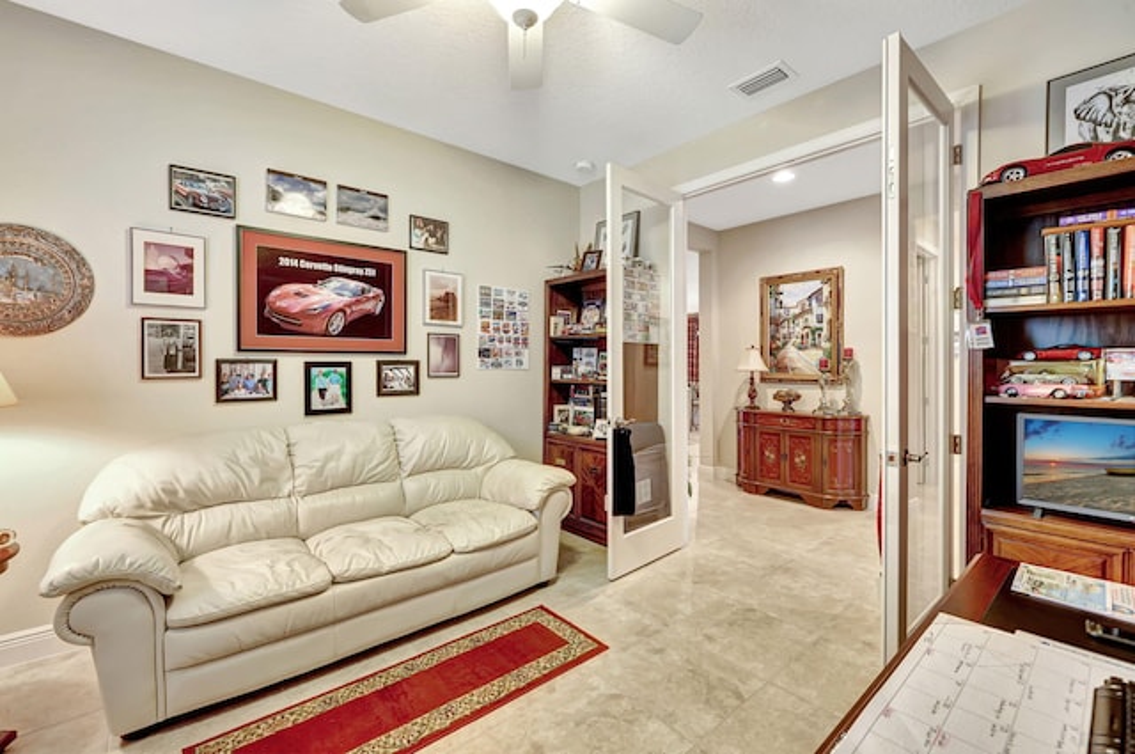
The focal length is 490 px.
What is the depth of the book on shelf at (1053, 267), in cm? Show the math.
Opposite edges: (1051, 232), (1055, 303)
True size ≈ 26.5 cm
Size in pixels = sqrt((1055 - 1051)^2 + (303 - 232)^2) = 71 px
Depth = focal length * true size / size in pixels = 490 * 26.5 / 71 = 182.9 cm
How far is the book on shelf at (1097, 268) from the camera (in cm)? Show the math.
Opposite edges: (1097, 227), (1097, 301)
True size ≈ 26.8 cm
Size in pixels = 301 - 227 = 74 px
Depth = focal length * true size / size in pixels = 490 * 26.8 / 74 = 177.5 cm
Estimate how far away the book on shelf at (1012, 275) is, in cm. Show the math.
Opposite edges: (986, 274), (1046, 274)
True size ≈ 23.8 cm
Size in pixels = 1046 - 986 = 60 px
Depth = focal length * true size / size in pixels = 490 * 23.8 / 60 = 194.4 cm
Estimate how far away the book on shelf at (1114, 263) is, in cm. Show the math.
Opposite edges: (1114, 227), (1113, 299)
True size ≈ 25.7 cm
Size in pixels = sqrt((1114 - 1113)^2 + (299 - 227)^2) = 72 px
Depth = focal length * true size / size in pixels = 490 * 25.7 / 72 = 174.9 cm
